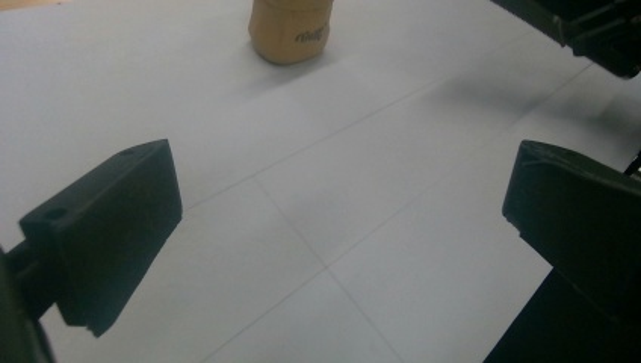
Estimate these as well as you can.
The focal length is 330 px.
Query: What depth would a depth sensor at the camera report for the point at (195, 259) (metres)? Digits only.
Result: 0.216
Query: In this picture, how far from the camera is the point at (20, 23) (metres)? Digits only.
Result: 0.317
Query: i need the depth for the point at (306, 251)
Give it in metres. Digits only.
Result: 0.232
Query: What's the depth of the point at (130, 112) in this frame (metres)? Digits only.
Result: 0.277
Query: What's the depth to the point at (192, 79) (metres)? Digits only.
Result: 0.313
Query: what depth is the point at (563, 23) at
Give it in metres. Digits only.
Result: 0.317
